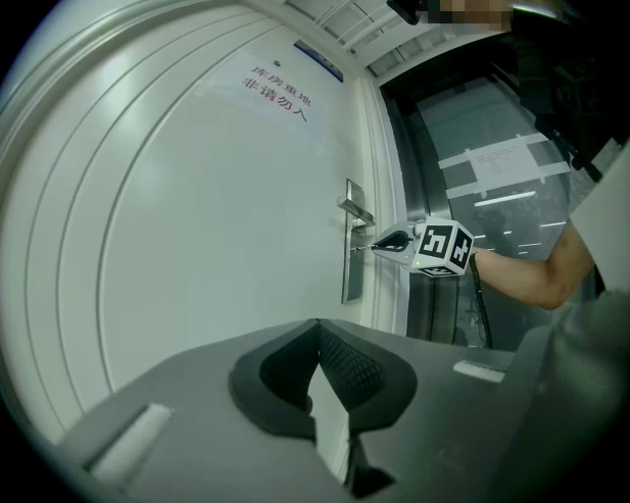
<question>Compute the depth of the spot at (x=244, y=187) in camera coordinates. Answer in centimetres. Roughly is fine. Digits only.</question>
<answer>22</answer>
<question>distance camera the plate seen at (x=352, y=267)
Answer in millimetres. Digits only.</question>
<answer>369</answer>
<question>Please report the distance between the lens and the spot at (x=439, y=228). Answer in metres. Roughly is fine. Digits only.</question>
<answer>0.20</answer>
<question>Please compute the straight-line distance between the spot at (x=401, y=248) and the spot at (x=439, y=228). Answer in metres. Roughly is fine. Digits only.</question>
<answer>0.10</answer>
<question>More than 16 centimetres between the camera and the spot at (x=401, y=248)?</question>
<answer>yes</answer>
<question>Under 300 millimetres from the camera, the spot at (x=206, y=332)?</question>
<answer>yes</answer>
